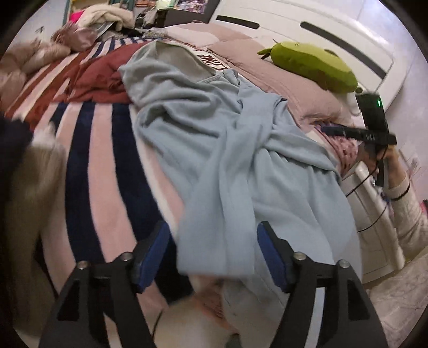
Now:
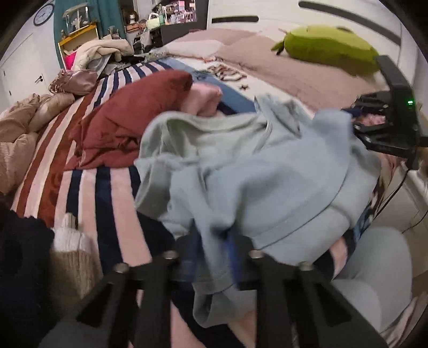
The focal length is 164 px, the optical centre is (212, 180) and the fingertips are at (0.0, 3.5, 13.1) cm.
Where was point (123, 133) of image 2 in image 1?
[118, 76]
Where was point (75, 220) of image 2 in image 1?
[53, 134]
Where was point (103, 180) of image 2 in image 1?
[87, 111]
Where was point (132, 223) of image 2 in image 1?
[105, 142]
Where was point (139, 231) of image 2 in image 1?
[110, 147]
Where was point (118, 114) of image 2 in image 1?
[118, 62]
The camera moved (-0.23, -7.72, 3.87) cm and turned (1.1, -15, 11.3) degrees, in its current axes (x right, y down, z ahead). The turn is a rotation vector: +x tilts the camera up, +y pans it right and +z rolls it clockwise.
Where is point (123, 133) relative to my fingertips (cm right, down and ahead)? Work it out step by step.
Match in image 1: (118, 76)
Lens distortion: too large to triangulate
Depth: about 22.1 cm
Right of the camera: about -13.8 cm
Down from the camera: about -7.4 cm
From the fingertips = (right, down, depth) - fingertips = (-13.8, -7.4, 22.1) - (0.0, 3.5, 13.1) = (-13.8, -10.9, 9.0) cm
Between the fingers? no
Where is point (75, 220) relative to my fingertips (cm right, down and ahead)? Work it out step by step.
Match in image 1: (53, 134)
Lens distortion: too large to triangulate
Depth: about 16.4 cm
Right of the camera: about -19.4 cm
Down from the camera: about 5.6 cm
From the fingertips = (right, down, depth) - fingertips = (-19.4, 5.6, 16.4) - (0.0, 3.5, 13.1) = (-19.4, 2.1, 3.3) cm
Between the fingers? no
